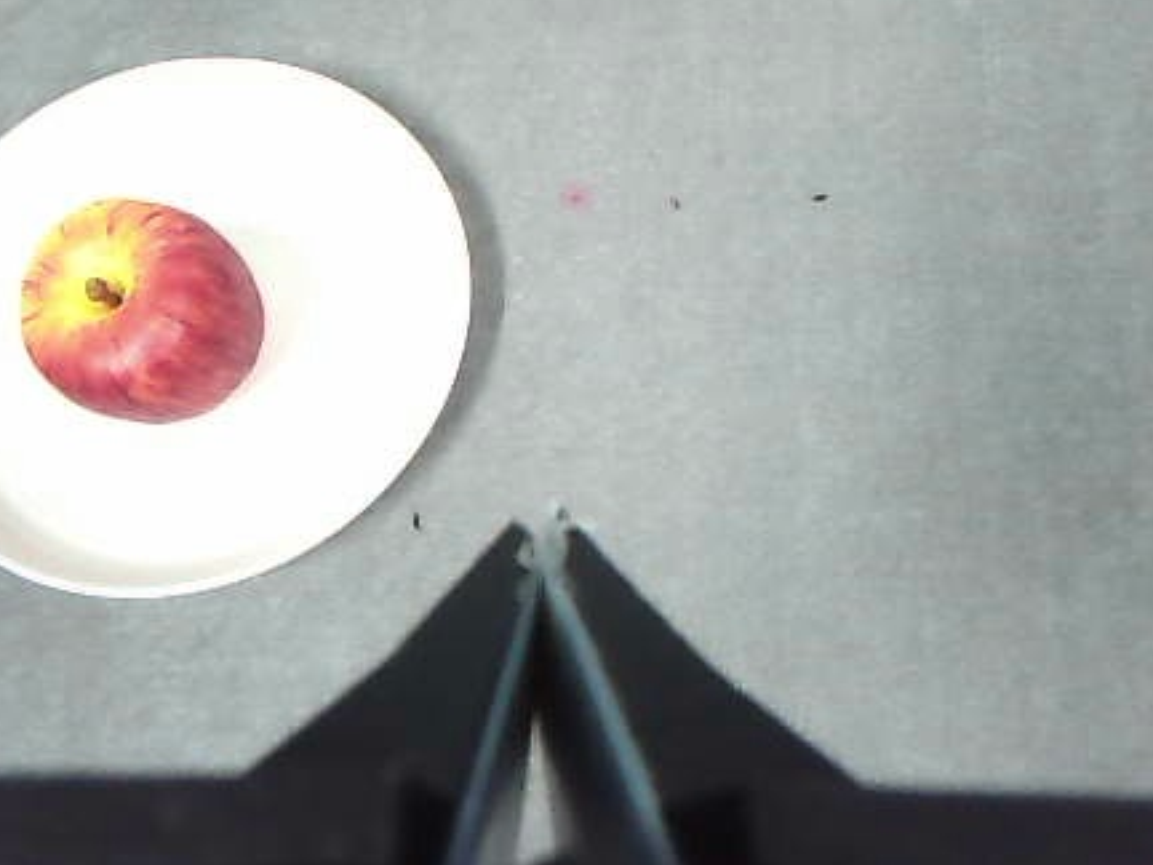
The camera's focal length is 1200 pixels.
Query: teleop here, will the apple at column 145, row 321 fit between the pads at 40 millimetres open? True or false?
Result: False
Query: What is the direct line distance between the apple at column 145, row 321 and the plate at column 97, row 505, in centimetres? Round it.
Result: 8 centimetres
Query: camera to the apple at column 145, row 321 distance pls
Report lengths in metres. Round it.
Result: 0.37 metres
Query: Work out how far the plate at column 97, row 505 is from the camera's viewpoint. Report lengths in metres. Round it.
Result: 0.41 metres
